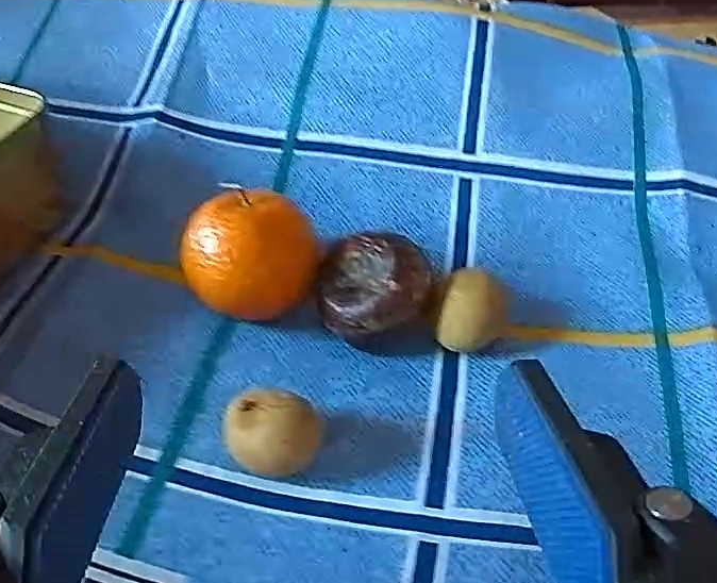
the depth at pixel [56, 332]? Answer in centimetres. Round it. 21 centimetres
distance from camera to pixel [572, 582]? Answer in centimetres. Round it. 8 centimetres
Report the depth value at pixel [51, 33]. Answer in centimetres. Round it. 30 centimetres
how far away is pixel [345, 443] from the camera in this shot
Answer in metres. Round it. 0.19 metres
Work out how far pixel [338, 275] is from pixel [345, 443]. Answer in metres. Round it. 0.06 metres
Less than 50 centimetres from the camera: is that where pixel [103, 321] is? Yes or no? yes
